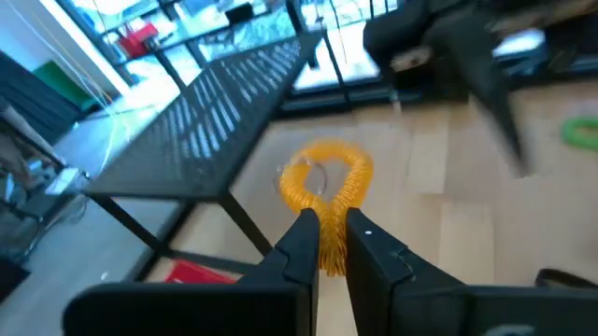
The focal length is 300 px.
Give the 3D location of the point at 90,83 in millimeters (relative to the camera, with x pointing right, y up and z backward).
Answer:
(-2862, 1185, -4048)

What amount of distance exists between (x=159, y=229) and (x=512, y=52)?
599 mm

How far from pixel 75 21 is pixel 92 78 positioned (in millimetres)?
693

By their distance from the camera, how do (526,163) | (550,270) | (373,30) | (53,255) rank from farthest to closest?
(53,255) > (550,270) > (373,30) > (526,163)

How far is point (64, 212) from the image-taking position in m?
2.622

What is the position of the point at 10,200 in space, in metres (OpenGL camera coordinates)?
(-2.612, -0.262, -2.689)

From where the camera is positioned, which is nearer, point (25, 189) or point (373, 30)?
point (373, 30)

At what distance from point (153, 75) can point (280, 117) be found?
4.026 m

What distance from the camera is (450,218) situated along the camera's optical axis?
323 millimetres

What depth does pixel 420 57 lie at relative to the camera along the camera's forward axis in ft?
0.585

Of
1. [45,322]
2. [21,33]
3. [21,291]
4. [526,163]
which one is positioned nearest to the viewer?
[526,163]

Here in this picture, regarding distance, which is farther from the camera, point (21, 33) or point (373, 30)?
point (21, 33)

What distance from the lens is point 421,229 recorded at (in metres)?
0.328

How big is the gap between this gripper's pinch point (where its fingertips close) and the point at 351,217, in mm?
14

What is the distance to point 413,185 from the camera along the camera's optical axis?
0.373m

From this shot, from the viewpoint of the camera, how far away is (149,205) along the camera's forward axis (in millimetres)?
542

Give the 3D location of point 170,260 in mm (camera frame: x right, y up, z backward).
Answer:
(-193, -132, -444)

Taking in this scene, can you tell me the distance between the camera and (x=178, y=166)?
0.311 metres

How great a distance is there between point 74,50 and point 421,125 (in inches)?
192.19

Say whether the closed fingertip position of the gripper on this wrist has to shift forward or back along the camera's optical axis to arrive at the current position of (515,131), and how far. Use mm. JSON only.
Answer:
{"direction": "forward", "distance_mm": 22}

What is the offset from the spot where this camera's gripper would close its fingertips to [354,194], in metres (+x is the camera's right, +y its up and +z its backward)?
(0.010, 0.010, -0.006)

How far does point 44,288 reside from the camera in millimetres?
1943

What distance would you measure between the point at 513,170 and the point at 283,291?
38.3 cm

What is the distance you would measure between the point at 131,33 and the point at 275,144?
223.6 centimetres

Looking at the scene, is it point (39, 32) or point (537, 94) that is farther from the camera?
point (39, 32)

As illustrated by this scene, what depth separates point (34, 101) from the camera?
3.577 m

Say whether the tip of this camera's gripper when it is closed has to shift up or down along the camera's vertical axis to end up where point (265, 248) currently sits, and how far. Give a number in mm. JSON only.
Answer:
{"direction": "down", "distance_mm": 61}
